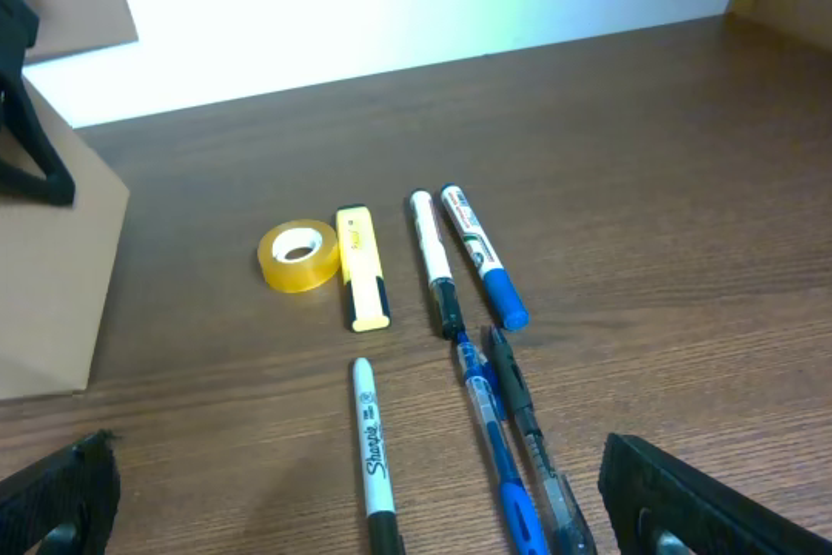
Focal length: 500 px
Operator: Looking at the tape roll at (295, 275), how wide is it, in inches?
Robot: My estimate is 2.2 inches.
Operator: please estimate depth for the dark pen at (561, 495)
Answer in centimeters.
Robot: 21.6 centimeters or so.
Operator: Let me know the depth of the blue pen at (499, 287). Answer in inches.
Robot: 11.7 inches from the camera.
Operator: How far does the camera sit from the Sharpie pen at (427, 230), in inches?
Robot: Roughly 13.5 inches.
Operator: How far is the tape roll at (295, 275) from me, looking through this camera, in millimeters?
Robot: Close to 327 millimeters.
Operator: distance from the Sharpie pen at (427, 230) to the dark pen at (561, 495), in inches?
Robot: 7.2 inches or so.
